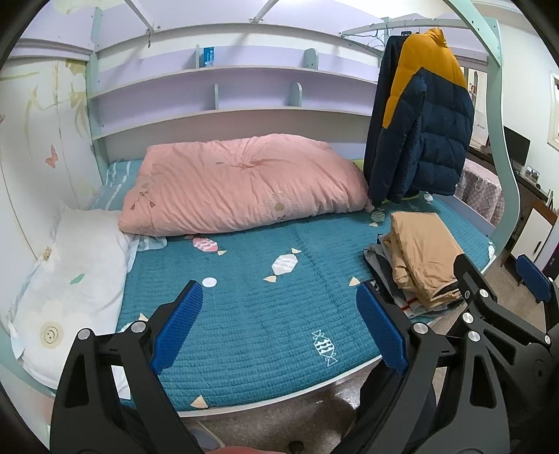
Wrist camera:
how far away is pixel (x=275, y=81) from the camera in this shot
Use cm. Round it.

It's roughly 101 centimetres from the lens.

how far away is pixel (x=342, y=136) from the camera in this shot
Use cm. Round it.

It's roughly 132 centimetres from the lens.

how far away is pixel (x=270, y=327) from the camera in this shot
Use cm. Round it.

It's roughly 47 centimetres from the lens.

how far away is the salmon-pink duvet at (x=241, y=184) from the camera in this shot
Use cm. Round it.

It's roughly 71 centimetres from the lens.

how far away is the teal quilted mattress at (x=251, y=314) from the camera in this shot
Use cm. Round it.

It's roughly 49 centimetres from the lens.

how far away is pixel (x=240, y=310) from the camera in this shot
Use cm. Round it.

It's roughly 50 centimetres from the lens.

